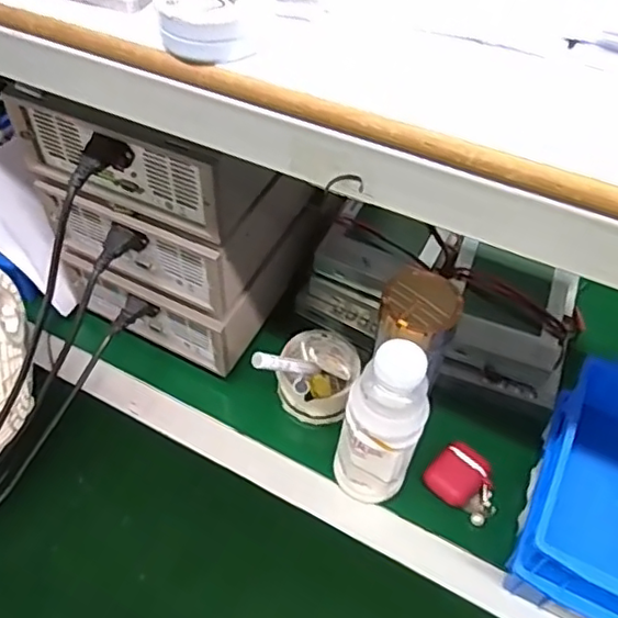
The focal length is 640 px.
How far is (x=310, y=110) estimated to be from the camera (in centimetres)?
32.4

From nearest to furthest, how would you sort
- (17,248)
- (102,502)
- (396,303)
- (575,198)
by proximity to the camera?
(575,198) → (396,303) → (102,502) → (17,248)

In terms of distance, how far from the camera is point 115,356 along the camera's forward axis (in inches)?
29.62

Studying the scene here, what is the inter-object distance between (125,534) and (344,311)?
33.9 cm

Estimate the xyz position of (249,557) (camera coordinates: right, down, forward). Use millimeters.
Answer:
(-58, 235, 615)

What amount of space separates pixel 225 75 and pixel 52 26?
12.7cm

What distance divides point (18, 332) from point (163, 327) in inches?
7.03

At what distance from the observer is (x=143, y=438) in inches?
25.89

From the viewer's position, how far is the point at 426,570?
638 mm

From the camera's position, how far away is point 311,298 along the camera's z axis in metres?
0.765

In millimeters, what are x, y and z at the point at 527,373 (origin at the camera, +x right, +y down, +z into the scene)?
(226, 67, 701)

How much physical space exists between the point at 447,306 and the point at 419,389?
7.8 centimetres

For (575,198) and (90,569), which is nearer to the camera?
(575,198)

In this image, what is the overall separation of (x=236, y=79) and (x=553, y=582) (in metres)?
0.459

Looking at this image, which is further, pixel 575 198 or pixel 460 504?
pixel 460 504

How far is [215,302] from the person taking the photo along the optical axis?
62.0 cm

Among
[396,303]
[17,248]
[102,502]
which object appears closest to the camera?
[396,303]

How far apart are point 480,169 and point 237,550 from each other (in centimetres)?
45.4

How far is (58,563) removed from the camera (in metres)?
0.598

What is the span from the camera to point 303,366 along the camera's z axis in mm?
665

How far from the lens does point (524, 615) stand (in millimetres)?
604

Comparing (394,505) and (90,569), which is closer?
(90,569)

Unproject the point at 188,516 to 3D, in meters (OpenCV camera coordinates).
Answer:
(-0.119, 0.203, 0.628)
